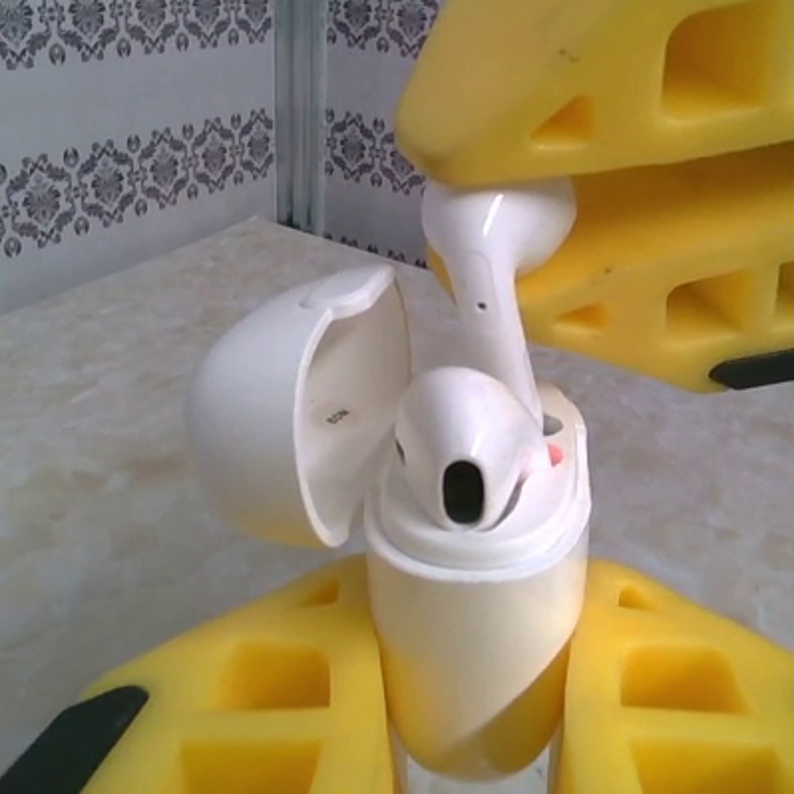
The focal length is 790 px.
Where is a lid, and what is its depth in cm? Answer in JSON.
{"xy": [295, 395], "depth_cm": 6.3}
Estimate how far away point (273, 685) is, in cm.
7.0
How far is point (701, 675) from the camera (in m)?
0.069
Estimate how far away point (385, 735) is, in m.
0.060
